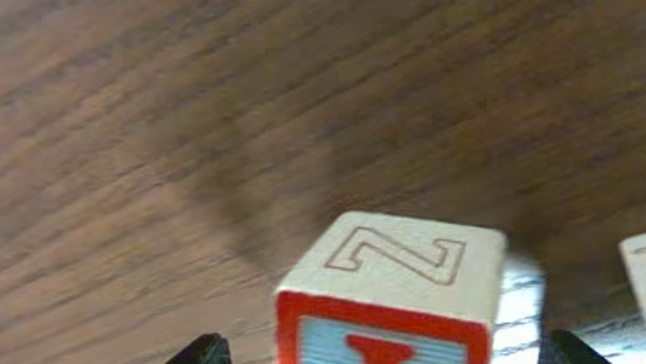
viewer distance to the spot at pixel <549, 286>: 95 millimetres
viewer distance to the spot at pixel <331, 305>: 75 millimetres
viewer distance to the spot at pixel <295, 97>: 101 millimetres
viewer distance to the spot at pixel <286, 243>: 111 millimetres
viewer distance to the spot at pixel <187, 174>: 114 millimetres
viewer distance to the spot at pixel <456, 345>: 70 millimetres
